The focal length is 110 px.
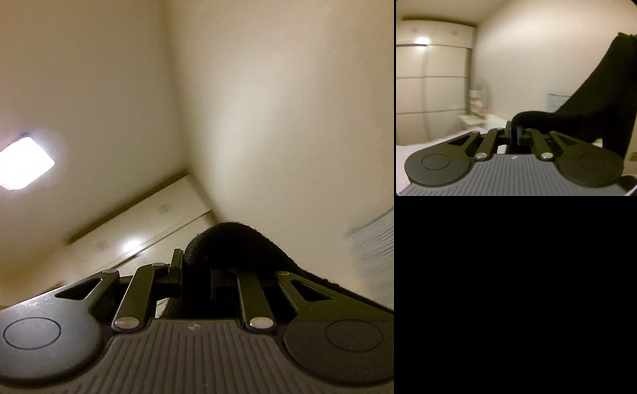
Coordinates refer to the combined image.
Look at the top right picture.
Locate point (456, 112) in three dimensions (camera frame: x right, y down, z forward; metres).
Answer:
(-1.158, 0.323, 2.014)

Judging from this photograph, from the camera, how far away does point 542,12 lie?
940mm

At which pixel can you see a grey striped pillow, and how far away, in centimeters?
[557,102], 89.3 centimeters

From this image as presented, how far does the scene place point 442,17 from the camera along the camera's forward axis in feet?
5.055

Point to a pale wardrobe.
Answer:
(433, 90)

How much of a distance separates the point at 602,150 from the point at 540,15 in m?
1.313

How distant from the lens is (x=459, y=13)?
154.7 cm

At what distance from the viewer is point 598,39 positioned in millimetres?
607

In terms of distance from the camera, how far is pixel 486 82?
1.774 meters

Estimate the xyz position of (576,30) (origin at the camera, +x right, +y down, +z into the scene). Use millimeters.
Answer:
(536, -566, 737)

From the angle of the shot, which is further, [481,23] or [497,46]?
[481,23]

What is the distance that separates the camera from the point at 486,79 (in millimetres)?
1796

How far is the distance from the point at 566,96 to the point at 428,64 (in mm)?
2240

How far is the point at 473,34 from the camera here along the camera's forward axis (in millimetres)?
2111

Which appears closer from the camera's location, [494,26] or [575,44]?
[575,44]

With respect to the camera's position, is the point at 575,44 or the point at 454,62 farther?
the point at 454,62

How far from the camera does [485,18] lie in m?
1.844

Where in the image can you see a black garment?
(607,98)

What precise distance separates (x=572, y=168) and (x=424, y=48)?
7.997ft

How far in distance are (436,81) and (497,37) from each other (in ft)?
4.496
